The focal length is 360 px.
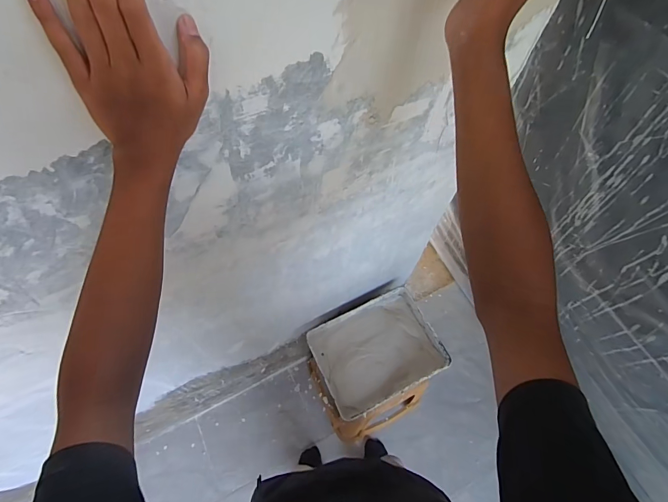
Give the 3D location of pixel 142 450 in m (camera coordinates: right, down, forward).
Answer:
(-0.676, 0.706, 1.285)

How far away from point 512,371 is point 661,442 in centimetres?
89.6

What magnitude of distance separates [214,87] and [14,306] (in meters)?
0.382

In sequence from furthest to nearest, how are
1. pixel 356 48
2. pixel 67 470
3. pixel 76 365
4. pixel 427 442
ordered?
pixel 427 442 → pixel 356 48 → pixel 76 365 → pixel 67 470

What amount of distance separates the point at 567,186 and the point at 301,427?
120.2 centimetres

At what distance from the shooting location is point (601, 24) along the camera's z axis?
543 mm

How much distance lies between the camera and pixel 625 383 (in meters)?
0.902

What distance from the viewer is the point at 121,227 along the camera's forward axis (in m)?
0.339

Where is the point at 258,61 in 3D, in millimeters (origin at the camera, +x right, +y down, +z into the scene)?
(-74, -186, 358)

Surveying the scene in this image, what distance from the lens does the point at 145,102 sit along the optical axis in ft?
0.977

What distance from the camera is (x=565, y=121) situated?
2.261ft

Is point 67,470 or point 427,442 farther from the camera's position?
point 427,442

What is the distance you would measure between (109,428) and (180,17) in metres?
0.359

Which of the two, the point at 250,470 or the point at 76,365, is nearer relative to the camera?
the point at 76,365

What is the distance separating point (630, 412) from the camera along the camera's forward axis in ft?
3.069

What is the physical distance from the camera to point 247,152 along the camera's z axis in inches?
17.36

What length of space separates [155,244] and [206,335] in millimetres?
538

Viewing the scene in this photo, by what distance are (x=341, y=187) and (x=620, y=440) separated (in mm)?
1093

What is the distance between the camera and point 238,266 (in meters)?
0.635

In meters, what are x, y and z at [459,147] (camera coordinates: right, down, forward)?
(0.124, -0.103, 0.361)

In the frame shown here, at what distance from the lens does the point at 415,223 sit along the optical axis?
0.866m

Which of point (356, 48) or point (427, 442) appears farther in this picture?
point (427, 442)

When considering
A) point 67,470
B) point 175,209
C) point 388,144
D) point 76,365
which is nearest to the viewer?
point 67,470
